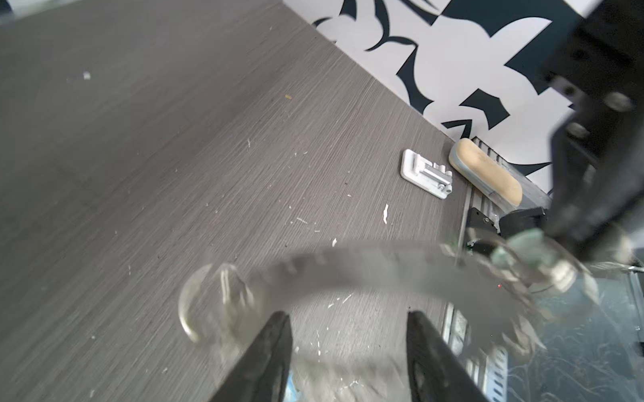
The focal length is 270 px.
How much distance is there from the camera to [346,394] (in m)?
0.34

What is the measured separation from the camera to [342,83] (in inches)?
21.38

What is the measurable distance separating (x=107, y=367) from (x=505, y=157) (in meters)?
0.80

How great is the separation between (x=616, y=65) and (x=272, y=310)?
1.119 feet

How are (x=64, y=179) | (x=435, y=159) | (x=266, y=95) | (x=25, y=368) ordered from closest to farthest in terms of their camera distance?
(x=25, y=368) < (x=64, y=179) < (x=266, y=95) < (x=435, y=159)

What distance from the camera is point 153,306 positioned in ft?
1.01

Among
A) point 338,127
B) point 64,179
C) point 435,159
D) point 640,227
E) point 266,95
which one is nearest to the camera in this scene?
point 640,227

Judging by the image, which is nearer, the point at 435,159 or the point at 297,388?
the point at 297,388

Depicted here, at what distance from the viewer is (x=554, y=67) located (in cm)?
11.9

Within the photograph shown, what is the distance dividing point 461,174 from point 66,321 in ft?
2.07

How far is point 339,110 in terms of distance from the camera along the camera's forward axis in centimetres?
50.9

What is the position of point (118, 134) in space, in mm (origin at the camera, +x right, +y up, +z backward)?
(-253, 80, -354)

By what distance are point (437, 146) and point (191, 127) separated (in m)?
0.48

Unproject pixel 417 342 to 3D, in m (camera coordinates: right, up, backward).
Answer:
(0.028, -0.037, -0.078)

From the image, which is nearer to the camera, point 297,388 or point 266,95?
point 297,388

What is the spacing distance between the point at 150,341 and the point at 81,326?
5.9 cm

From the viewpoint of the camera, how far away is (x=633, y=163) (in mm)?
78

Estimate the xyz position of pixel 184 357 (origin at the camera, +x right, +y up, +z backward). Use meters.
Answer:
(-0.138, -0.147, -0.302)

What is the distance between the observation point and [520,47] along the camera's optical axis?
0.47 metres

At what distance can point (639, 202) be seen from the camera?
7.7cm

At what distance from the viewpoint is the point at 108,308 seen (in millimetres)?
295

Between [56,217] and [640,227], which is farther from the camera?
[56,217]

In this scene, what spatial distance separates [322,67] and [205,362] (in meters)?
0.49
